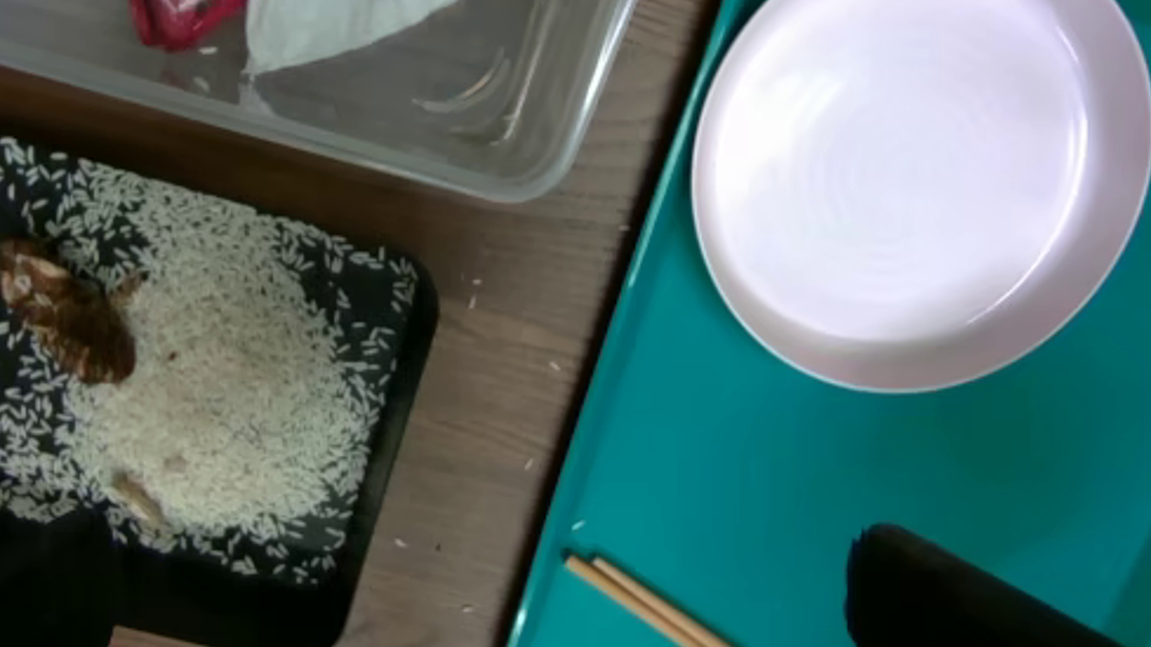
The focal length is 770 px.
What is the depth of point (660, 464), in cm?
34.9
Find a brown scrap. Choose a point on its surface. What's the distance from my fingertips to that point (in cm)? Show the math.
Where the fingertips would meet: at (479, 553), depth ≈ 9.5 cm
Brown scrap: at (69, 314), depth ≈ 30.5 cm
Ahead = object depth - fingertip depth = 30.5 - 9.5 = 21.0 cm
Right of the fingertips ≈ -16.7 cm
Down from the fingertips ≈ -2.1 cm
Total distance = √(ahead² + right² + down²) = √(21.0² + (-16.7)² + (-2.1)²) = 26.9 cm
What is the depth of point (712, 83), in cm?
30.4
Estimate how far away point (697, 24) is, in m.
0.31
